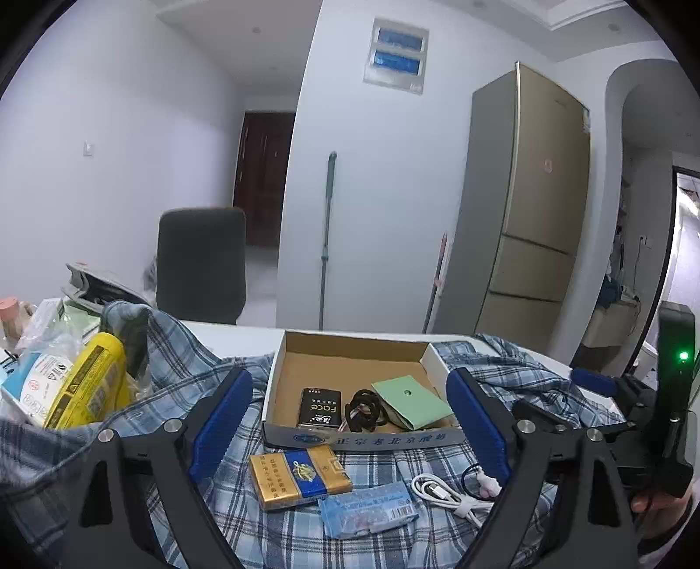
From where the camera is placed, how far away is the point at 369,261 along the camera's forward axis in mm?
1464

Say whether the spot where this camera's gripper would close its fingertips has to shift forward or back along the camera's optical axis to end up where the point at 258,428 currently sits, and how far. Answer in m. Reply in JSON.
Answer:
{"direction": "forward", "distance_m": 0.120}

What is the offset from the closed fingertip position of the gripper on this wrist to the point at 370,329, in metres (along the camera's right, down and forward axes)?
(0.125, 0.174, 1.486)

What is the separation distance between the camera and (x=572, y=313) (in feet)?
3.900

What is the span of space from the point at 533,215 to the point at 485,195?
264 mm

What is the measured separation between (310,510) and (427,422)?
0.536ft

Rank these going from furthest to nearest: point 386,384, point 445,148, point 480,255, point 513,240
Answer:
1. point 445,148
2. point 480,255
3. point 513,240
4. point 386,384

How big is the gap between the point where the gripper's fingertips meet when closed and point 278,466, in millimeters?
155

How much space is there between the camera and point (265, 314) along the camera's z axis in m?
2.199

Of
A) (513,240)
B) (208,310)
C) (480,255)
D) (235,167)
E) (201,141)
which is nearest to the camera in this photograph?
(513,240)

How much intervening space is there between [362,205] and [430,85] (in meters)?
0.828

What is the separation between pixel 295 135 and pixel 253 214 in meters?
2.885

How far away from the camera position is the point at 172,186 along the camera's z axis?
197.8 cm

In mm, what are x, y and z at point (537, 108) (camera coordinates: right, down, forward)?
(808, -804, 726)

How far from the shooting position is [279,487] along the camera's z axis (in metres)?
0.181

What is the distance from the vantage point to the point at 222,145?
2831mm

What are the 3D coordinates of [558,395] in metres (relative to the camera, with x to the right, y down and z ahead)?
(0.351, 0.169, 0.327)

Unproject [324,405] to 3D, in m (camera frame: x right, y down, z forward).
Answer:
(-0.030, 0.129, 0.296)

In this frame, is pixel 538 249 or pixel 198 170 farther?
pixel 198 170

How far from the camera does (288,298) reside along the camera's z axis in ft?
4.992

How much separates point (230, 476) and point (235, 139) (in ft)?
13.784

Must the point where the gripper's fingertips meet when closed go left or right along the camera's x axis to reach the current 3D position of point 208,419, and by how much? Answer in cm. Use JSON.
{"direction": "left", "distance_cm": 4.6}

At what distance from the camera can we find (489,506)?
0.573 ft

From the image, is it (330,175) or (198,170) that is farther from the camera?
(198,170)

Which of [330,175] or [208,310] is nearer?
[208,310]

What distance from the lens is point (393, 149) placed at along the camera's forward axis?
1.252 meters

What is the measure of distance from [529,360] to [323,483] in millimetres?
465
